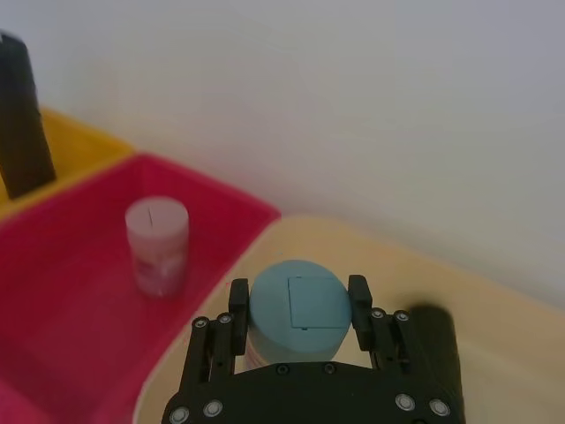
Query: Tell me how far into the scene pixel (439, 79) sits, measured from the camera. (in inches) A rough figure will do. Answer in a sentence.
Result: The depth of pixel (439, 79) is 12 in.
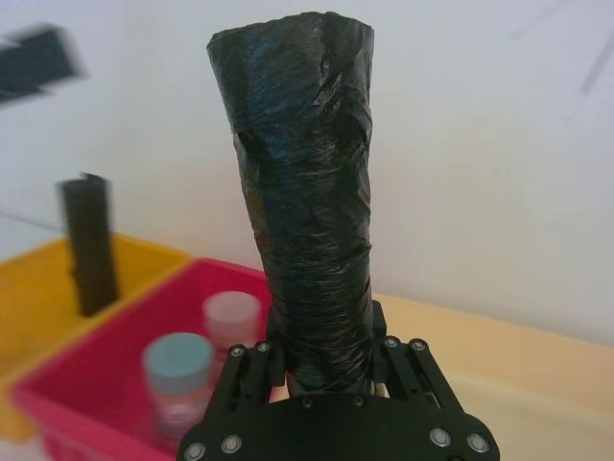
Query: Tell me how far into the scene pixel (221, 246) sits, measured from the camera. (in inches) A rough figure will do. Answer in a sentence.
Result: The depth of pixel (221, 246) is 21 in.
